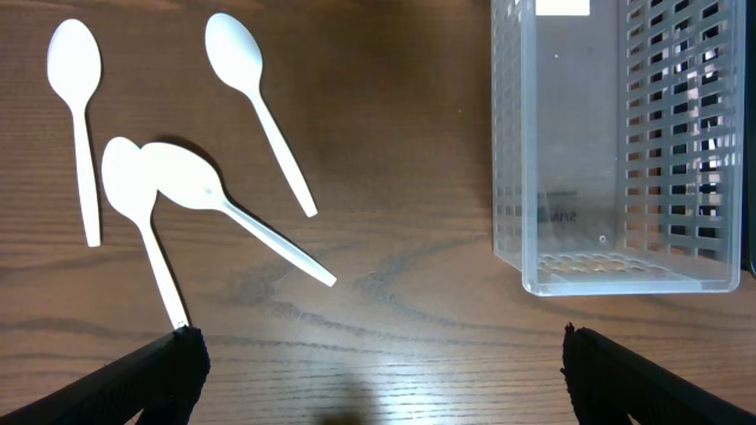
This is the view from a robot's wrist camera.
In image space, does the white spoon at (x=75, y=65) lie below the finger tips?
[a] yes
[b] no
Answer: [b] no
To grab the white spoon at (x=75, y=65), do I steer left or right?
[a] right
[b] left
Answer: [b] left
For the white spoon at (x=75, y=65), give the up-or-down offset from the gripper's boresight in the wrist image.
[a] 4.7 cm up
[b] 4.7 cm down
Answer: [a] 4.7 cm up
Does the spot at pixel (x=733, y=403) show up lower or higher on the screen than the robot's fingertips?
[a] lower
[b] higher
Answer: [a] lower
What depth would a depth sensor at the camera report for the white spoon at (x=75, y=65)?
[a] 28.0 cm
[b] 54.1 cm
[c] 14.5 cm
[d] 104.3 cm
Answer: [a] 28.0 cm
